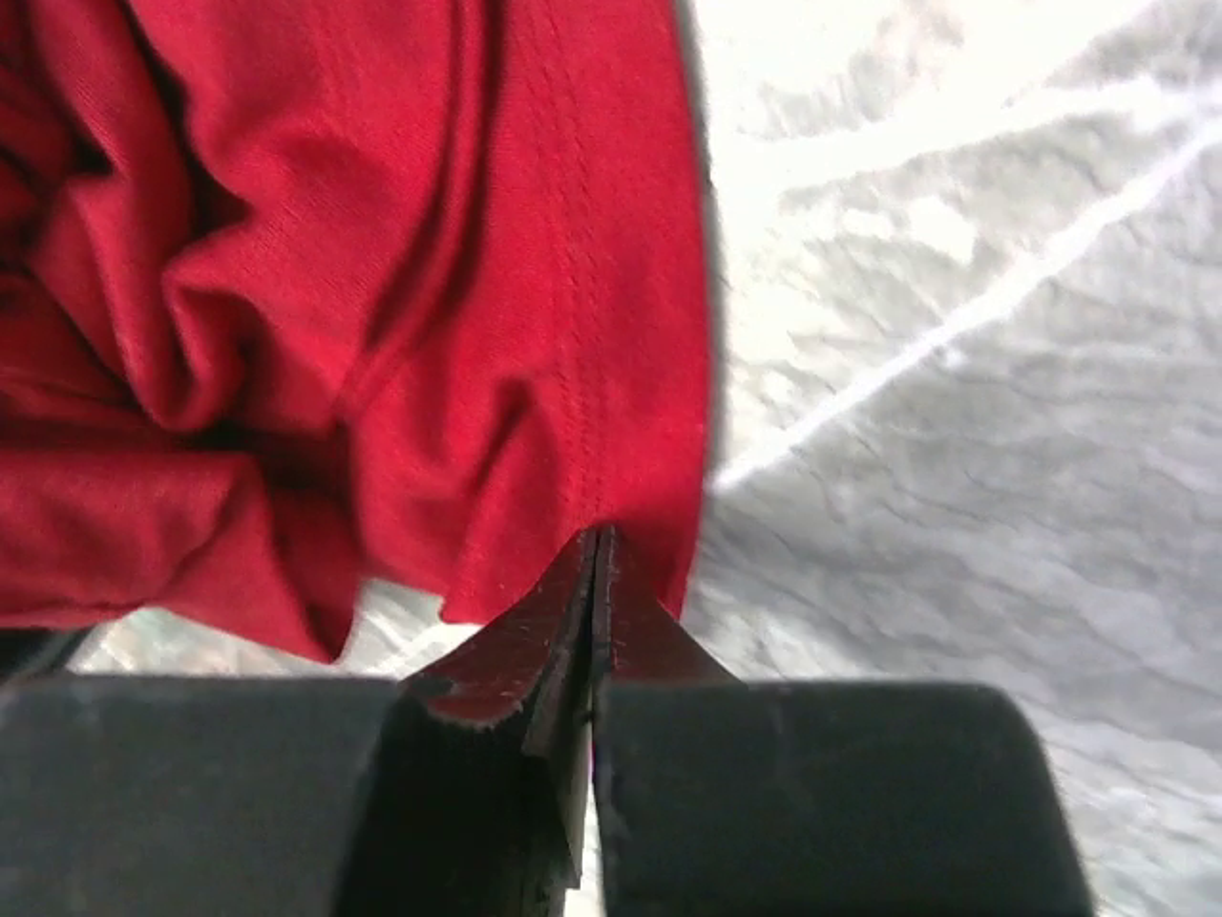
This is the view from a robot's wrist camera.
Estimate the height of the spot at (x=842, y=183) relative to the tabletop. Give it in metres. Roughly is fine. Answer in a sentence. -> Measured up from the tabletop, the spot at (x=842, y=183) is at 0.00 m.
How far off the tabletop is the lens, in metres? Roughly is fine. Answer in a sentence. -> The camera is 0.11 m above the tabletop.
